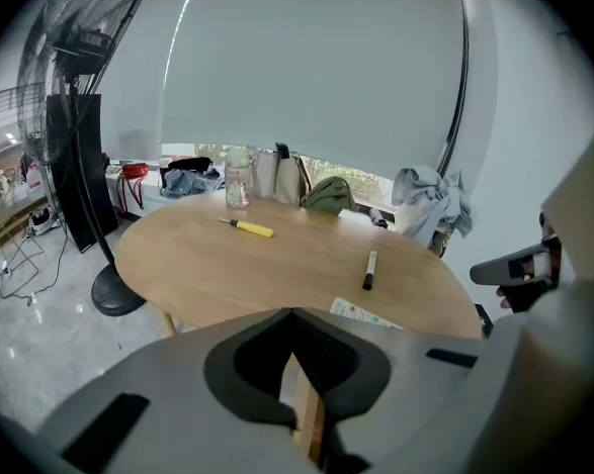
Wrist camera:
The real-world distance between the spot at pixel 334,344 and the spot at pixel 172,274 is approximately 27.0 cm.
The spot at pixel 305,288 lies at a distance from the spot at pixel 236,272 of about 12.3 cm.
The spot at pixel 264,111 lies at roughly 61.3 cm from the camera.
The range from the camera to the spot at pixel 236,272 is 25.3 cm.
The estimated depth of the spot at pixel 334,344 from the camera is 6.8 cm.
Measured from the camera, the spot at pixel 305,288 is 25.6 cm away.
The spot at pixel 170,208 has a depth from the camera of 38.2 cm.
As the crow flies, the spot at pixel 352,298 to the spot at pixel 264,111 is 85.1 cm.
